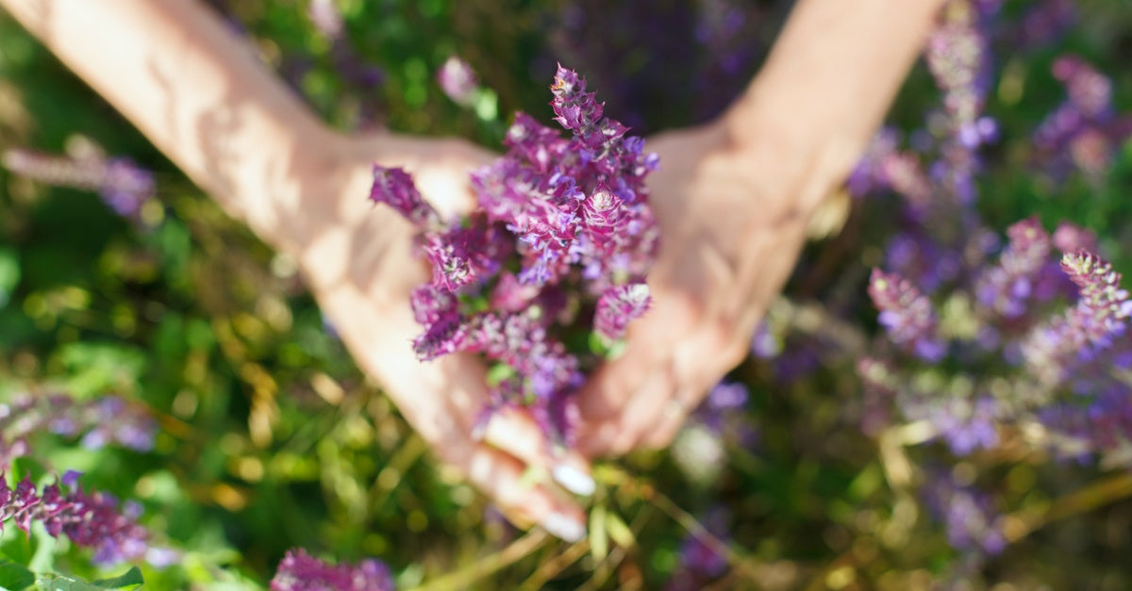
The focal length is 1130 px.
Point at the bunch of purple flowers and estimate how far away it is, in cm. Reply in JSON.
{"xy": [537, 253], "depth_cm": 38.0}
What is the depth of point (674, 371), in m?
0.51
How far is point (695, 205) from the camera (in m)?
0.51
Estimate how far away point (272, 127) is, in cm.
52.3
